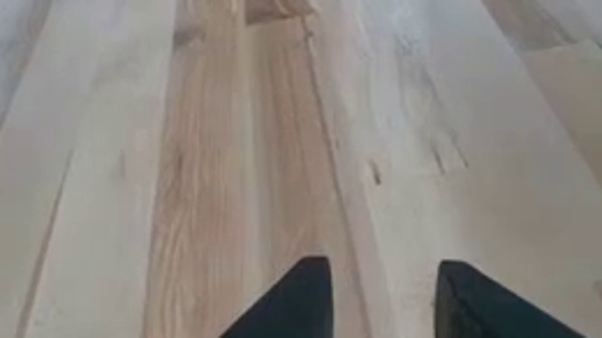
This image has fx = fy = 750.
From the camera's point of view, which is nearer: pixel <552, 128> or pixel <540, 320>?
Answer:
pixel <540, 320>
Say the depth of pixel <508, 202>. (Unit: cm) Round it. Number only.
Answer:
29
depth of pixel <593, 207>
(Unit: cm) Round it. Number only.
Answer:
28
